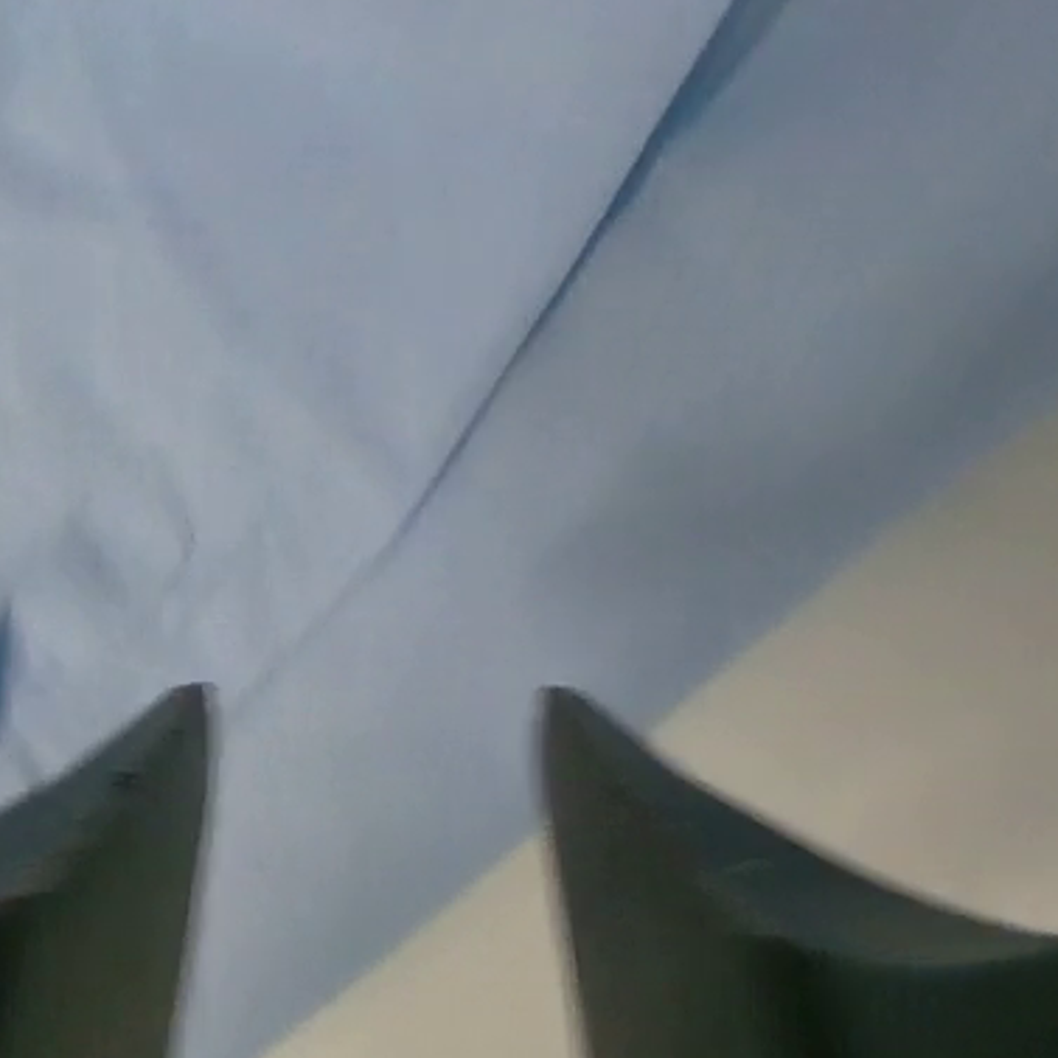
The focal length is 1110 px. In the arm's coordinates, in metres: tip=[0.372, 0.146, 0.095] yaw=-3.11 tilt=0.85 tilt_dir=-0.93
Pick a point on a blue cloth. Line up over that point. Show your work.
Blue cloth: pixel (966, 136)
Where the gripper would land: (590, 575)
Gap right in the picture ~ 0.056 m
Gap up in the picture ~ 0.074 m
Picture right, in the arm's axes = (cos(yaw), sin(yaw)) = (cos(-3.11), sin(-3.11)) = (-1.000, -0.032)
Picture up, in the arm's axes = (-sin(yaw), cos(yaw)) = (0.032, -1.000)
Move = gap right * picture right + gap up * picture up = 0.056 * (-1.000, -0.032) + 0.074 * (0.032, -1.000) = (-0.054, -0.076) m
Goal = tip + move = (0.372, 0.146) + (-0.054, -0.076) = (0.318, 0.070) m
Distance to move = sqrt((-0.054)**2 + (-0.076)**2) = 0.093 m
Lined up before the move (within 0.02 m)? 0.093 >= 0.02, so no
